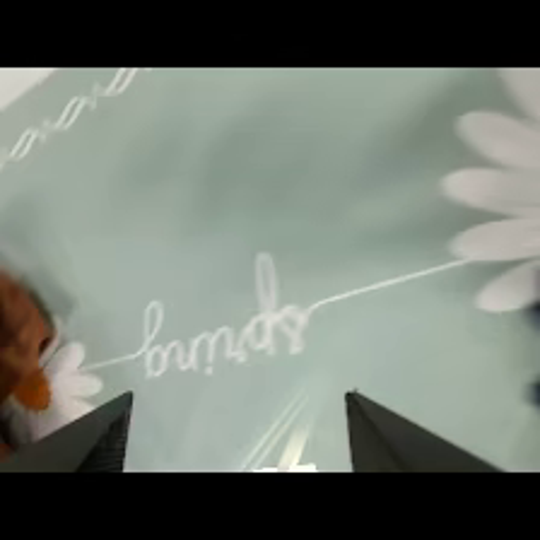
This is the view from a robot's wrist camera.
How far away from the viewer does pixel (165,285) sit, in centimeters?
26.5 cm from the camera.

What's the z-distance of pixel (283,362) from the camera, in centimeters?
About 24.7 cm from the camera.

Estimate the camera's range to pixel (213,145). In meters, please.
I'd estimate 0.231 m.

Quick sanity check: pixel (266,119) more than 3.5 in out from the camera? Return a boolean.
true

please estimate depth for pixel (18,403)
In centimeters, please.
Roughly 34.5 cm.

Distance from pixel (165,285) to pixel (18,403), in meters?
Roughly 0.148 m.

